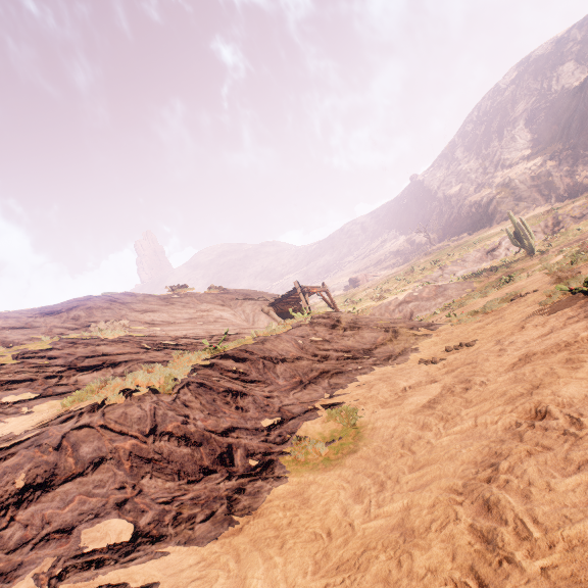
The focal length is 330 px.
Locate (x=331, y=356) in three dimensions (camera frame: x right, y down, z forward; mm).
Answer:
(981, 1652, 8582)

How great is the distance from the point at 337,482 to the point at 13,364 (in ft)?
26.2

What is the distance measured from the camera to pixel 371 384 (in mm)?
6658

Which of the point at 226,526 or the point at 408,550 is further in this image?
the point at 226,526

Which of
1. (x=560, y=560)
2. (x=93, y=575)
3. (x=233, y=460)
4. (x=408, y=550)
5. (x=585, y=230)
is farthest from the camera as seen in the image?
(x=585, y=230)

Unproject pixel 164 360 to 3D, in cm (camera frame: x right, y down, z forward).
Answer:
(-338, 176, 858)

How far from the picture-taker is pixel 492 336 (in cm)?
760

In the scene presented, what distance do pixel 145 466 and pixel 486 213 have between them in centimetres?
6747

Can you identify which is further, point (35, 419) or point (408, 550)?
point (35, 419)

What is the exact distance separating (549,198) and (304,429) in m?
59.5

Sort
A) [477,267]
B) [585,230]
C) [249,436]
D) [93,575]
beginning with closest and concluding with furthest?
[93,575]
[249,436]
[585,230]
[477,267]

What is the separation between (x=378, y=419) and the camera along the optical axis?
16.6ft

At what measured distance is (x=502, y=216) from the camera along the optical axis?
177 ft

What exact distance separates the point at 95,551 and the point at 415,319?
20.8 metres

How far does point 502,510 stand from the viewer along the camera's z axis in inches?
88.7

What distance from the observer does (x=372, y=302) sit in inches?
1122

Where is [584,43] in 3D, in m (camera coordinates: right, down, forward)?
(58.76, -50.63, 65.44)

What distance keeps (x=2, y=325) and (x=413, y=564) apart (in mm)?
14420

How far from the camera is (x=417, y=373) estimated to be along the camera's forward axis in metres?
6.71

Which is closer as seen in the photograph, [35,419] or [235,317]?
[35,419]

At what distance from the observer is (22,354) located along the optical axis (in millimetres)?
8154

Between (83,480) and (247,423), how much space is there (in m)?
2.29

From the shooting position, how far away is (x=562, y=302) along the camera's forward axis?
729 cm
